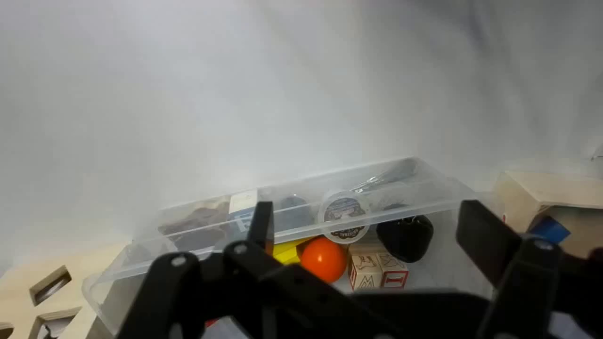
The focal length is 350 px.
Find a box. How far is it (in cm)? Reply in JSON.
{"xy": [565, 185], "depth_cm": 36.9}
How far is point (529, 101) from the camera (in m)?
0.344
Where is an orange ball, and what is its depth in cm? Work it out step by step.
Position in the image: (323, 260)
Opposite edges: (306, 247), (344, 270)
Size in the image = sqrt((344 - 306)^2 + (270 - 247)^2) = 44 px
Physical size: about 5.0 cm
Depth = focal length * physical size / size in the image = 350 * 5.0 / 44 = 39.8 cm
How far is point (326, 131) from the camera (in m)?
0.342
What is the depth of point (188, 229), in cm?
34.6
